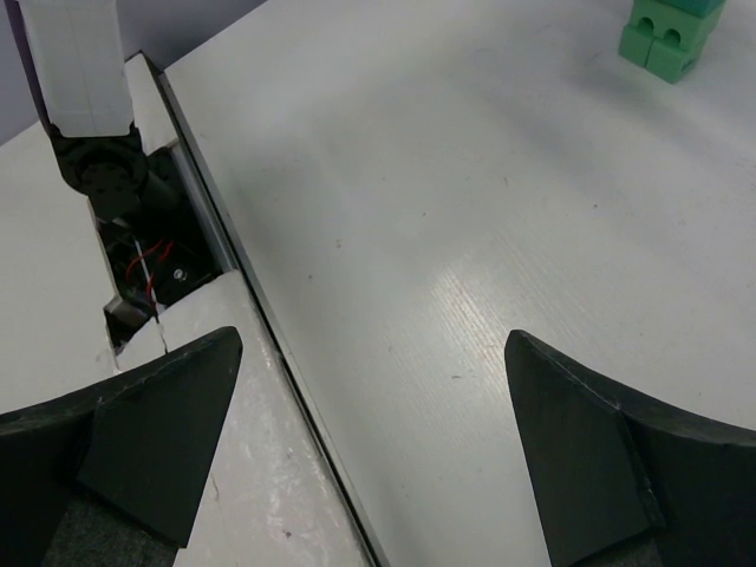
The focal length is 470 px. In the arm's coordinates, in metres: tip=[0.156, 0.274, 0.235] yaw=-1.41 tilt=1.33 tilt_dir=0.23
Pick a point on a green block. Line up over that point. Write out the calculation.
Green block: at (670, 24)
Where the gripper would land: (465, 430)
Offset right in the image ~ 0.192 m
Offset up in the image ~ 0.296 m
Image right, in the arm's axes = (cos(yaw), sin(yaw)) = (cos(-1.41), sin(-1.41)) = (0.160, -0.987)
Image up, in the arm's axes = (-sin(yaw), cos(yaw)) = (0.987, 0.160)
Move = offset right * image right + offset up * image up = 0.192 * (0.160, -0.987) + 0.296 * (0.987, 0.160) = (0.323, -0.142) m
Target = tip + move = (0.156, 0.274) + (0.323, -0.142) = (0.479, 0.132) m
Distance to move = sqrt(0.323**2 + (-0.142)**2) = 0.353 m
Lined up already (within 0.02 m)? 0.353 >= 0.02, so no
